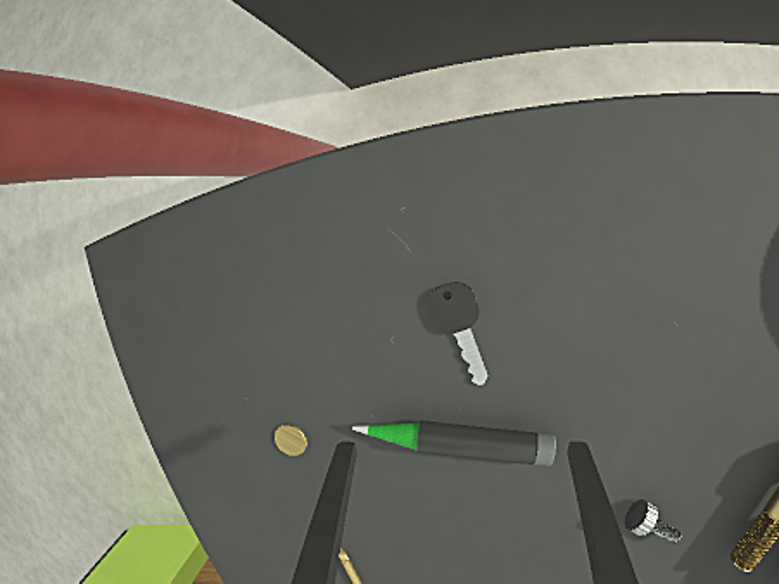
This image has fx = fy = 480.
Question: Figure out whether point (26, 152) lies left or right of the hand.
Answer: Left

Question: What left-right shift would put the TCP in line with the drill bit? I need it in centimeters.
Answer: 6.7 centimeters to the left

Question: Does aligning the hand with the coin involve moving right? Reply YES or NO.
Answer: NO

